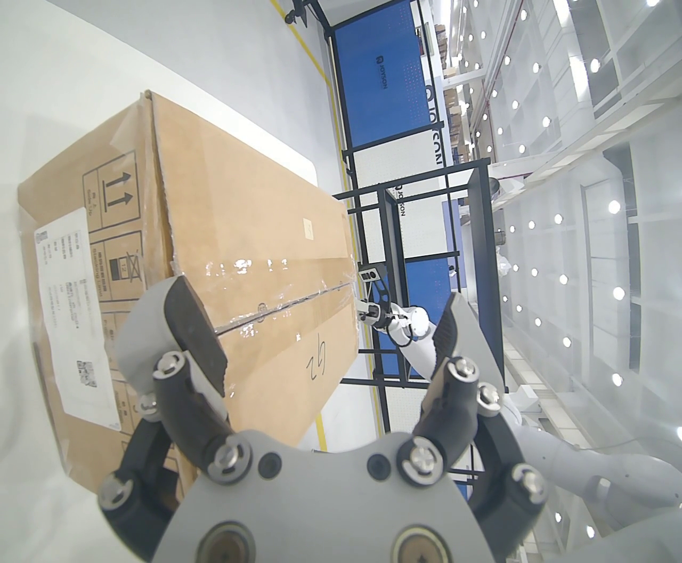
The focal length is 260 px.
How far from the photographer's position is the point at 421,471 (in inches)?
2.10

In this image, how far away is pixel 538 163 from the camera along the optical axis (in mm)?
3575

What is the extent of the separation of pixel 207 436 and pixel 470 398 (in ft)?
0.24

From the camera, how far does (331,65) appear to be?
2923 mm

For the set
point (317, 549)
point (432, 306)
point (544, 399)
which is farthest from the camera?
point (544, 399)

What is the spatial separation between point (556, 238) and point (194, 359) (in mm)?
5528

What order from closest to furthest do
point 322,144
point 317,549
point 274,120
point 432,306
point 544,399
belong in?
point 317,549 < point 274,120 < point 322,144 < point 432,306 < point 544,399

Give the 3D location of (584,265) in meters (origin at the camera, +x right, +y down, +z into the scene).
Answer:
(3.823, -0.308, 3.544)

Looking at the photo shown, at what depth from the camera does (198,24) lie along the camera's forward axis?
1118mm

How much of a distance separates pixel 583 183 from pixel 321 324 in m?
5.20

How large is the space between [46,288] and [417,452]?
9.17 inches

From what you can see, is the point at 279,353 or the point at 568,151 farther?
the point at 568,151

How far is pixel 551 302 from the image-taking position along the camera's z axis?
4129 mm

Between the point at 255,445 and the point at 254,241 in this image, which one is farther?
the point at 254,241

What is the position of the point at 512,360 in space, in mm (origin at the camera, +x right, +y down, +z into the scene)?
(3457, 1368, 4575)

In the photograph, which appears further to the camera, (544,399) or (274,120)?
(544,399)

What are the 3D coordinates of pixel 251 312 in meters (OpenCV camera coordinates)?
(-0.047, 0.017, 0.161)

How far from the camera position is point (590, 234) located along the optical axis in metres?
3.44

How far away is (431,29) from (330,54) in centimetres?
114.7

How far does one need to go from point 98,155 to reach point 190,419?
14.3 centimetres

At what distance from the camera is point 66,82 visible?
19.5 cm

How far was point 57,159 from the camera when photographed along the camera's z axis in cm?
14.0

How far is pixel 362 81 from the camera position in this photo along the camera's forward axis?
9.268ft
